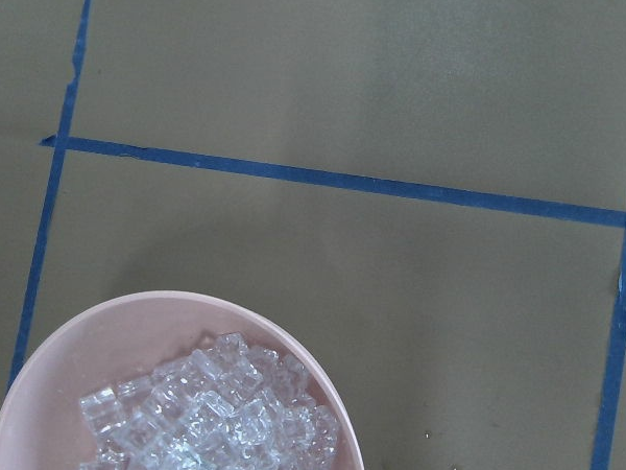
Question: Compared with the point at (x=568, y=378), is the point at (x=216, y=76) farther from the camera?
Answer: yes

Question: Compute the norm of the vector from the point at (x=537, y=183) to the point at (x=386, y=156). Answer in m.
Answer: 0.098

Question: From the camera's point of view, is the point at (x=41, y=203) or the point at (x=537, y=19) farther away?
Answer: point at (x=41, y=203)

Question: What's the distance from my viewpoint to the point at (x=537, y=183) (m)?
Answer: 0.309

